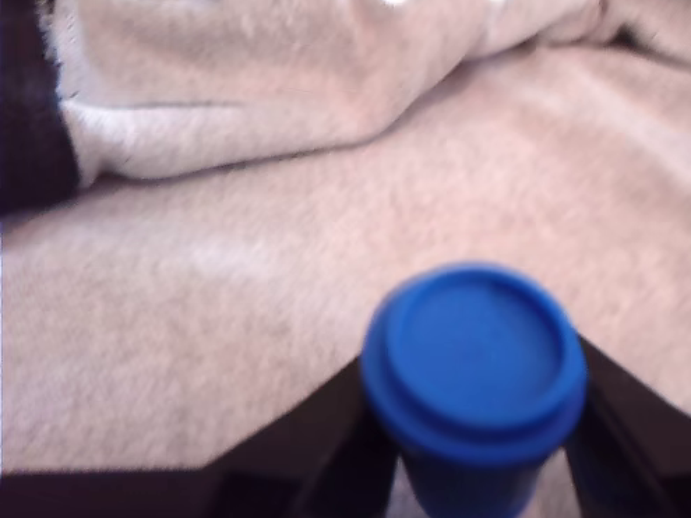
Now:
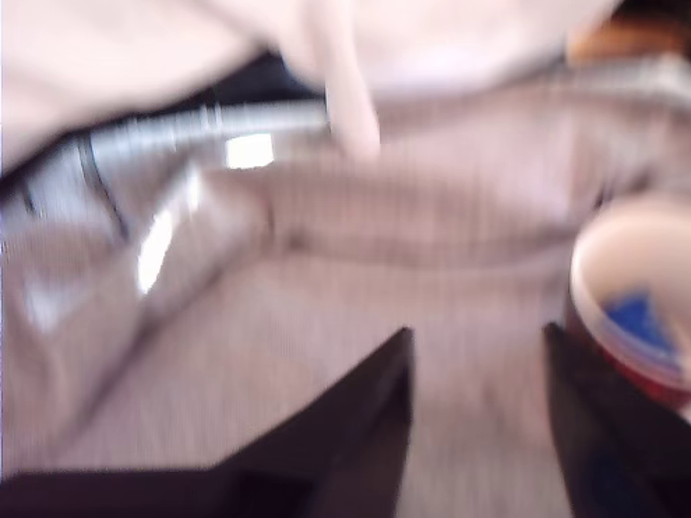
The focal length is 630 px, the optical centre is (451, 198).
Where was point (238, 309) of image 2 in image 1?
[556, 78]
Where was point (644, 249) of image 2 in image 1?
out of view
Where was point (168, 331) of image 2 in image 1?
[481, 78]
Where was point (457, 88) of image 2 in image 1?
out of view
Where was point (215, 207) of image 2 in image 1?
out of view
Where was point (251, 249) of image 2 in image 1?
[578, 27]
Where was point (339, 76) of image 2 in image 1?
out of view
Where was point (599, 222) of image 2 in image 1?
out of view
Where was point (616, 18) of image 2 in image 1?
out of view
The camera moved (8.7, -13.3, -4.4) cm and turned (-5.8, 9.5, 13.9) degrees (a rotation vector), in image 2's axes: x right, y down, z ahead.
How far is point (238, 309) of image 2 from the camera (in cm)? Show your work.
Same point in image 1: (556, 78)
Lens distortion: small
Without the rotation = (556, 78) rotated by (5.8, -9.5, -13.9) degrees = (413, 3)
Parallax in y = 3 - 309 = -306 px
Pixels from centre = 3 - 198 = -195 px
Depth = (focal length * move down - pixels from centre * move ahead) / parallax = (630 * (-13.3) - (-195) * (-4.4)) / (-306) = (-8379 - 858) / (-306) = -9237 / (-306) = 30.2 cm
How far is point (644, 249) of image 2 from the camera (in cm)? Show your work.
Same point in image 1: out of view, so can't triangulate
Depth ≈ 27.7 cm
